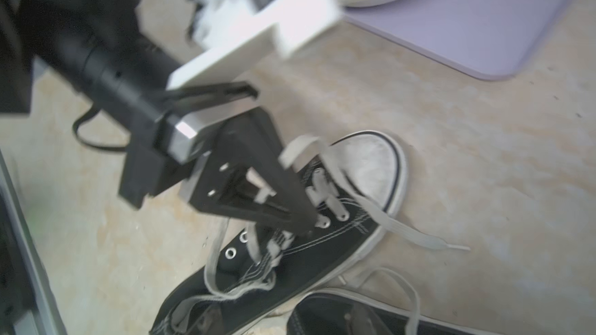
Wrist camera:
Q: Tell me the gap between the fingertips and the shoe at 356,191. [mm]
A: 123 millimetres away.
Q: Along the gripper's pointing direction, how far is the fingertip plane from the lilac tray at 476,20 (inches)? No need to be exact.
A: Roughly 9 inches ahead of the tips.
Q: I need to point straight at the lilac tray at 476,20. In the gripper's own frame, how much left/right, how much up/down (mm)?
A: It's 205 millimetres right and 119 millimetres up.
